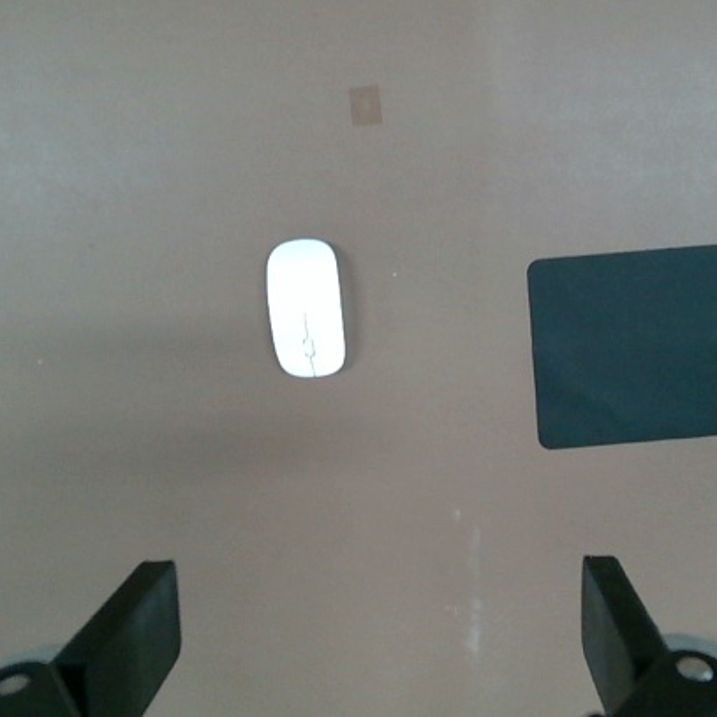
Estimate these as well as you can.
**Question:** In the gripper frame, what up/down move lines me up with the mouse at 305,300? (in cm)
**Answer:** up: 3.7

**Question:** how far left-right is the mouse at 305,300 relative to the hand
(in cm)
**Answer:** left: 8.9

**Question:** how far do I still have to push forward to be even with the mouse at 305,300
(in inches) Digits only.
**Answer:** 15.7

